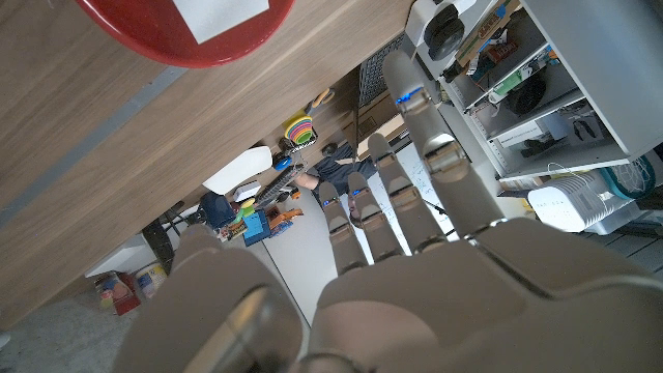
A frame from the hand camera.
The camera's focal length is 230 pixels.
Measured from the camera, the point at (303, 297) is 228 cm away.
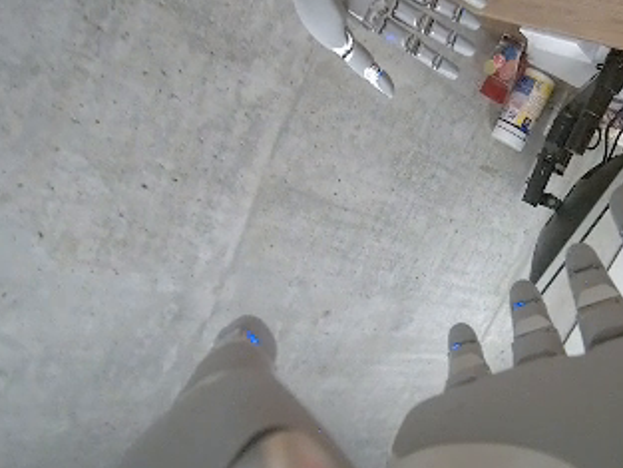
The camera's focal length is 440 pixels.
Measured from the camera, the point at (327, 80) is 105 cm away.
